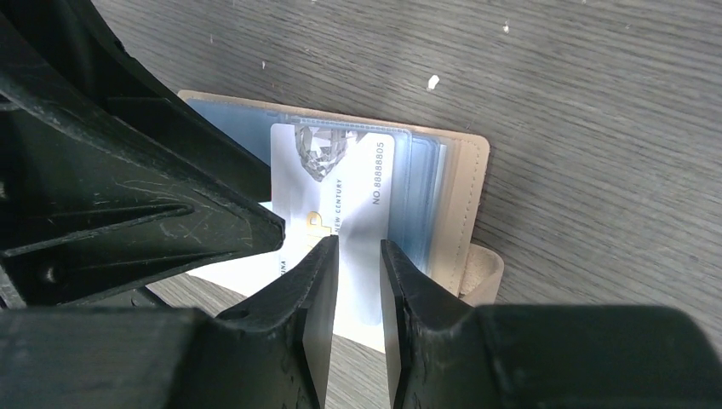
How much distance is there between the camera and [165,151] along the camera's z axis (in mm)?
115

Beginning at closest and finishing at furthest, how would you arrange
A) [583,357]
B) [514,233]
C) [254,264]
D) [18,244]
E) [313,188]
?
[583,357] < [18,244] < [514,233] < [313,188] < [254,264]

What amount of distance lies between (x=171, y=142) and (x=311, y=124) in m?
0.054

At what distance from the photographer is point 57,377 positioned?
0.101 feet

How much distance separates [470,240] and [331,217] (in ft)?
0.189

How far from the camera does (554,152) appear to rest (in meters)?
0.123

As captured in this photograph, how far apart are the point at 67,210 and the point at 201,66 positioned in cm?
10.3

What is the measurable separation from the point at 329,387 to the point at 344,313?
0.178 ft

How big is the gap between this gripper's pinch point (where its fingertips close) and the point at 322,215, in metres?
0.022

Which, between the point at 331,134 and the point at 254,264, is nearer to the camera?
the point at 331,134

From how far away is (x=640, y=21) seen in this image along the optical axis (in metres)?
0.106

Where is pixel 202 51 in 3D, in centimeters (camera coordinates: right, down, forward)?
(-8.1, -7.7, 18.3)

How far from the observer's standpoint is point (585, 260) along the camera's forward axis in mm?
126

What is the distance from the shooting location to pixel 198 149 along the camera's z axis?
0.480 ft

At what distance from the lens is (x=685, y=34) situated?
0.102m

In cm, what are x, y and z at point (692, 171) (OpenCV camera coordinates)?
(9.7, -1.0, 10.8)

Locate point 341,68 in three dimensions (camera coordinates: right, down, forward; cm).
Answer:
(-0.9, -5.6, 15.1)

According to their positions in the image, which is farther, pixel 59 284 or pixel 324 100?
pixel 324 100

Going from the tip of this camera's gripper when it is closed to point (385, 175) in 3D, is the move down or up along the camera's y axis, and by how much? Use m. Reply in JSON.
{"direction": "up", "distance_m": 0.029}

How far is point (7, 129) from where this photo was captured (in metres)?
0.096

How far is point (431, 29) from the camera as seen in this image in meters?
0.132

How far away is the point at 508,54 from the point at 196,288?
0.214 metres

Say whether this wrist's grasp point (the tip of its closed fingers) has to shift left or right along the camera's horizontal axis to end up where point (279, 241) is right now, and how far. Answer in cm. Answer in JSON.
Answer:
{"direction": "left", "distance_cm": 2.9}

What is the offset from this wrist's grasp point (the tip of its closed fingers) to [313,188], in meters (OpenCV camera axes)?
(-0.018, -0.024, 0.006)

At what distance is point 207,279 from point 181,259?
9.6 centimetres

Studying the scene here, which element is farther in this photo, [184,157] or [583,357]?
[184,157]

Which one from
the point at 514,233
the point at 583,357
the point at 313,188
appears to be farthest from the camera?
the point at 313,188
